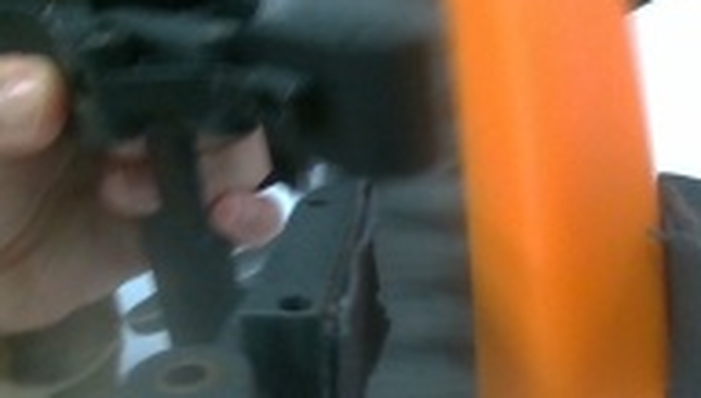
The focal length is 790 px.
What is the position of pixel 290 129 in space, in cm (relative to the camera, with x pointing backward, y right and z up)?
(-13.5, -1.0, 1.2)

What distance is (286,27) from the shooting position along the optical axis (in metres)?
0.133

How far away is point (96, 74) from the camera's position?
15.0cm

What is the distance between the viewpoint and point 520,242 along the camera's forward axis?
7.8 cm

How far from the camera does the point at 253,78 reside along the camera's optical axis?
138 millimetres

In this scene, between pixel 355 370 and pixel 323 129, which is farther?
pixel 323 129

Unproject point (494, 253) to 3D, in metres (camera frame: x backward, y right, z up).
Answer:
(-0.080, 0.015, -0.006)

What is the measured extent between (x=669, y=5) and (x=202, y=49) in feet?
1.679

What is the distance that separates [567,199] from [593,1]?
0.066 feet

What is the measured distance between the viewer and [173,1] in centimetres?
19.2

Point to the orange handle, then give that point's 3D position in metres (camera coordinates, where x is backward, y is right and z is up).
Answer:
[549, 122], at (-0.076, 0.020, 0.008)

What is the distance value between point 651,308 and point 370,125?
0.180 ft

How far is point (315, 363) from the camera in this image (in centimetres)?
7.2

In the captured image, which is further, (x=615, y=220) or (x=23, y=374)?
(x=23, y=374)

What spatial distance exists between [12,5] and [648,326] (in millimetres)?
157

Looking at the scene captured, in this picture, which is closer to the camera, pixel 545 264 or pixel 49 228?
pixel 545 264

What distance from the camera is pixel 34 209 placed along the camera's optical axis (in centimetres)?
22.4

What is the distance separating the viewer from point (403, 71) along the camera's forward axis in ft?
0.383
